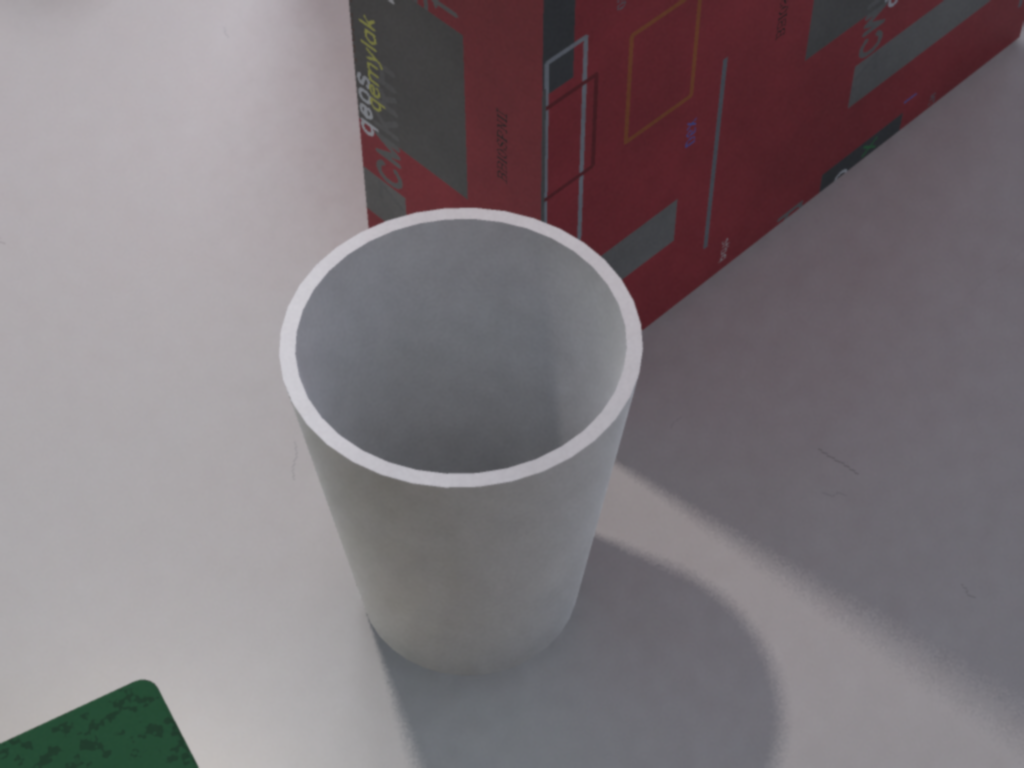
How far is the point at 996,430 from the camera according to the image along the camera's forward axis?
471 millimetres

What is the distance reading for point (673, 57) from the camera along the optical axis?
0.423m

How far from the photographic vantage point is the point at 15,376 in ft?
1.581

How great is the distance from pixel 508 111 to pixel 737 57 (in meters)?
0.065

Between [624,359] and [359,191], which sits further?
[359,191]

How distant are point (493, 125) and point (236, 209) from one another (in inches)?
4.80

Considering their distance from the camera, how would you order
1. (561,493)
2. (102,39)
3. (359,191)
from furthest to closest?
(102,39) > (359,191) > (561,493)

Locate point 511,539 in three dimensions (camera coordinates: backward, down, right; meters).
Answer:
(-0.379, 0.029, 0.000)

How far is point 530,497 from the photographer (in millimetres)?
367

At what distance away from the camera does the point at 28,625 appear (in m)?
0.438

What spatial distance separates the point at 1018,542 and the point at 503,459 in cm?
11.8

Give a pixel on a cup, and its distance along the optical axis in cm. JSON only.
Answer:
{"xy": [459, 393], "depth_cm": 43.3}

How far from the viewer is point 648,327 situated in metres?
0.491

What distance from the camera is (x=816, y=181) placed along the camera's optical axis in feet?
1.682

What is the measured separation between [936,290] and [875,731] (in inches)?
4.98

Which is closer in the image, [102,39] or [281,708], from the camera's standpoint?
[281,708]

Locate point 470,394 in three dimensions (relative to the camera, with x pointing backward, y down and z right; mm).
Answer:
(-433, 2, -9)

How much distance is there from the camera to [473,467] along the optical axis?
449 mm
